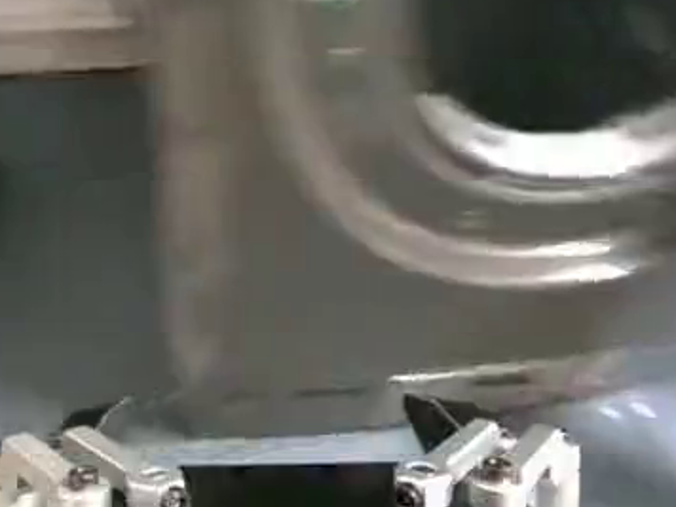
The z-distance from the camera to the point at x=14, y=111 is 107.3 cm.
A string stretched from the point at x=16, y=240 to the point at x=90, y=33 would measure 46.3 cm.
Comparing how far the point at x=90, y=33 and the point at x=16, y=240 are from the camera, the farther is the point at x=90, y=33.
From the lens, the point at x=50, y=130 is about 105.5 cm away.
